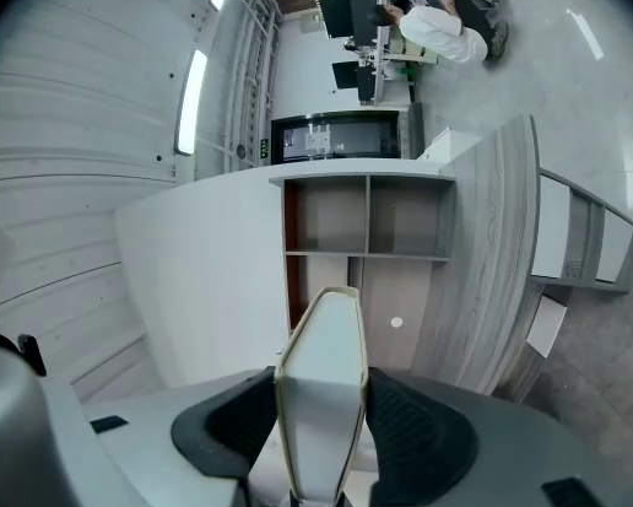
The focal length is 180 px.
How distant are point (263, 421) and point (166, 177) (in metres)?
2.386

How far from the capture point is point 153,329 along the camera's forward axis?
1178mm

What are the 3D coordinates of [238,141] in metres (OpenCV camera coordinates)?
(-1.155, -1.693, 2.514)

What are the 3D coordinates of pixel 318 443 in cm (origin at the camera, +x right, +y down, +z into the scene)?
(0.0, 11.3, 7.7)

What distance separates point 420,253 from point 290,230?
1.623 ft

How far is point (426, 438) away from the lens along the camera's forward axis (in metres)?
0.039

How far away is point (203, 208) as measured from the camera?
2.803 ft

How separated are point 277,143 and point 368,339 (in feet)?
12.830

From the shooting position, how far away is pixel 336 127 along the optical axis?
3212mm

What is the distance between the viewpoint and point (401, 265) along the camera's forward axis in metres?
0.675

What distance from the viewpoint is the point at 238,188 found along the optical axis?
0.791m

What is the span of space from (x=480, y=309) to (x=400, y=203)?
450 mm

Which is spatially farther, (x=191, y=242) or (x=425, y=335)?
(x=191, y=242)

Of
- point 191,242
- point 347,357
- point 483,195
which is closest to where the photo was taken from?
point 347,357

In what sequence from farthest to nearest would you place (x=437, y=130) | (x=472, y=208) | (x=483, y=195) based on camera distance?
(x=437, y=130), (x=472, y=208), (x=483, y=195)

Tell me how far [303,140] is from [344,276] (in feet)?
11.560

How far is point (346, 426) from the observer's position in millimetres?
75

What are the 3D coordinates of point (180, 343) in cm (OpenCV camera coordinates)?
(-101.9, 63.3, 110.1)

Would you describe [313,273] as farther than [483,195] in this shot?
Yes

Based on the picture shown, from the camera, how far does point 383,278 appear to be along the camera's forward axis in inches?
27.47

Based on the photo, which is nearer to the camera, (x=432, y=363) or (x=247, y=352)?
(x=432, y=363)

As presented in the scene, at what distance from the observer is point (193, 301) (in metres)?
0.976

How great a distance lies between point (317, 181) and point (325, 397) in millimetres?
640
